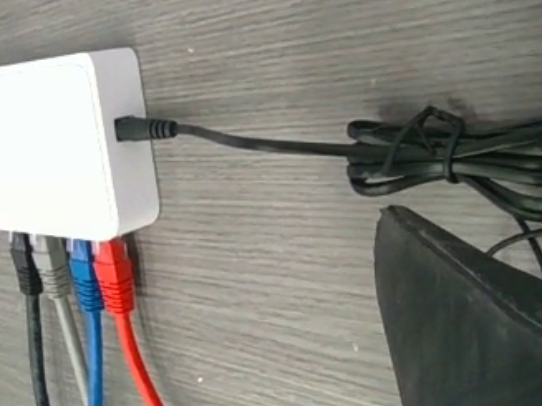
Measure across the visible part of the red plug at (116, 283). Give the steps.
Actual size ≈ 2.9 cm
Edge pixels: (108, 242), (122, 314)
Size in the image = √((122 − 108)² + (314 − 242)²) = 73 px
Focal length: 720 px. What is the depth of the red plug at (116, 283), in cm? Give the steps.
Distance from the camera = focal length × actual size / size in the image = 720 × 2.9 / 73 = 28.6 cm
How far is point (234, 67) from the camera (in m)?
0.237
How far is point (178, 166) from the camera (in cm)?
26.4
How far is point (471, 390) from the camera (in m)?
0.096
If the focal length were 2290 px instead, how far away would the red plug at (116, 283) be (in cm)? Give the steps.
Distance from the camera = focal length × actual size / size in the image = 2290 × 2.9 / 73 = 91.0 cm
